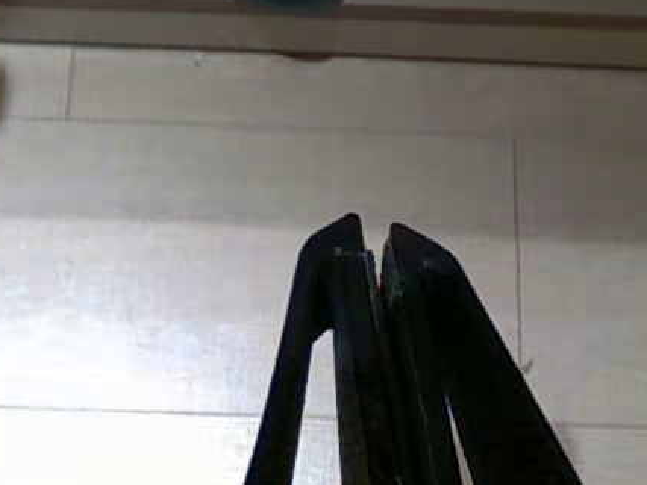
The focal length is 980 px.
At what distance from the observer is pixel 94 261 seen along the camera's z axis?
654 millimetres

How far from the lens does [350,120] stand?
0.689 m

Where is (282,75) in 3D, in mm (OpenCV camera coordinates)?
(-29, -117, 694)

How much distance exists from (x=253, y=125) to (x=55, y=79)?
0.466 ft

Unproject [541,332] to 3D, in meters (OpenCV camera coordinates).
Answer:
(0.146, 0.061, 0.659)

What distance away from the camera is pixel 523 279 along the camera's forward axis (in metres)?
0.667

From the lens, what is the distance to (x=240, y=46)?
68.5 centimetres

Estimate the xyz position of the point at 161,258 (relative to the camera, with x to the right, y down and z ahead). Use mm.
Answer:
(-109, 11, 657)

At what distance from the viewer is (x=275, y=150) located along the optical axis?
2.231 ft

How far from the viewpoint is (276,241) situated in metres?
0.665

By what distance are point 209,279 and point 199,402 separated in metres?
0.082

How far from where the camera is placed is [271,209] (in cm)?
67.0

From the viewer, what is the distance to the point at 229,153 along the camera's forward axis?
0.678m

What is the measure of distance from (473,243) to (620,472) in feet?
0.587

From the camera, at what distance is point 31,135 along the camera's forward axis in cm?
67.3
